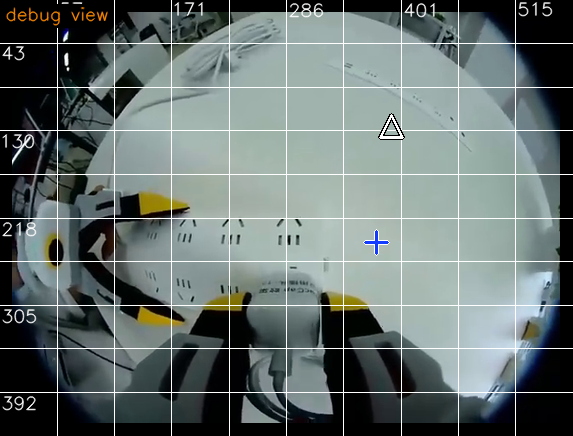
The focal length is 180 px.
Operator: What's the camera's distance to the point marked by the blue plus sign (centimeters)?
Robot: About 15.3 cm
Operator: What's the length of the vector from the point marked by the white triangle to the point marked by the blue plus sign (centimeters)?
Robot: About 14.9 cm
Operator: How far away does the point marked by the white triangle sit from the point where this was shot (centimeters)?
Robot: About 18.0 cm
